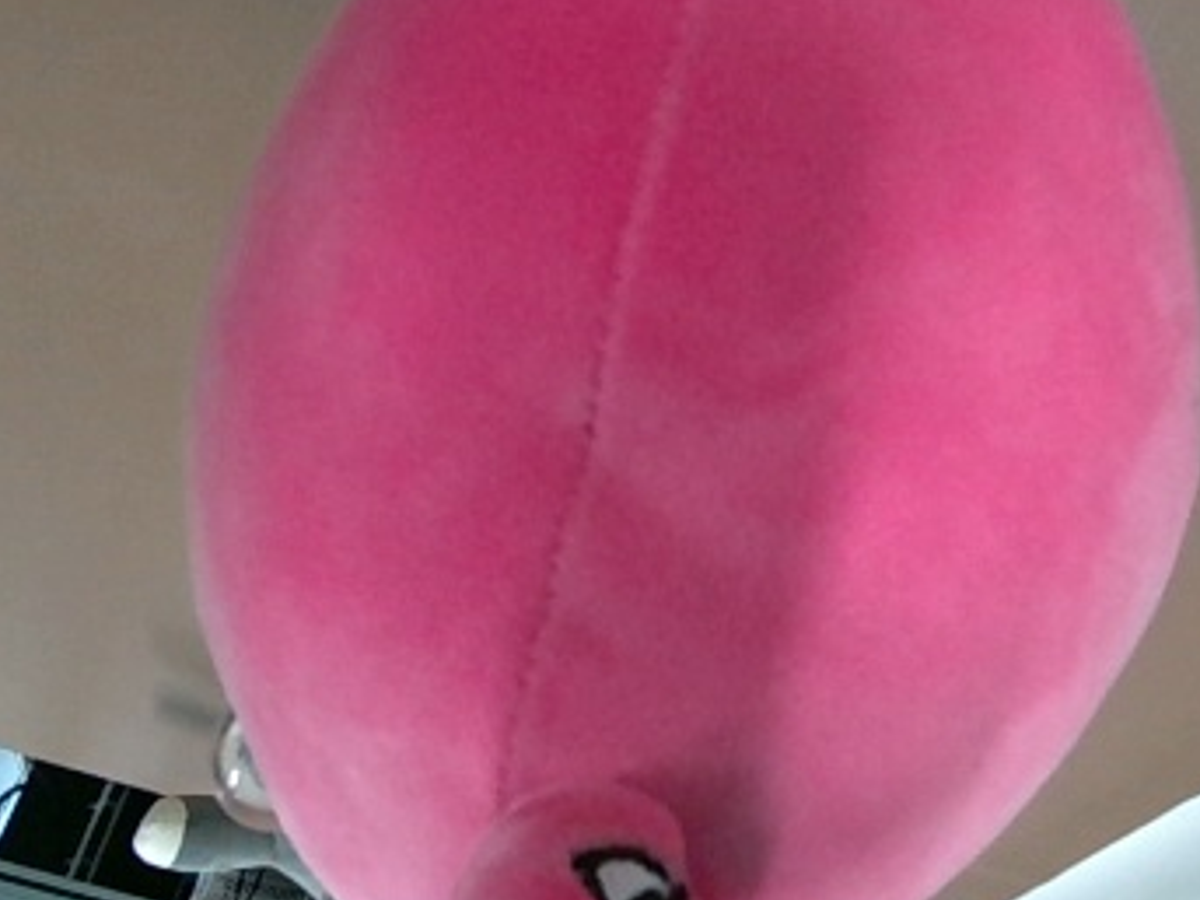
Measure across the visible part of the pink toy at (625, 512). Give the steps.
Real size ≈ 12.2 cm
Opposite edges: (252, 202), (1000, 824)
Size in pixels = √((1000 - 252)² + (824 - 202)²) = 973 px
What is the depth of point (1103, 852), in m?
0.997
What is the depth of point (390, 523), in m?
0.148
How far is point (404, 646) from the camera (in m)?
0.145
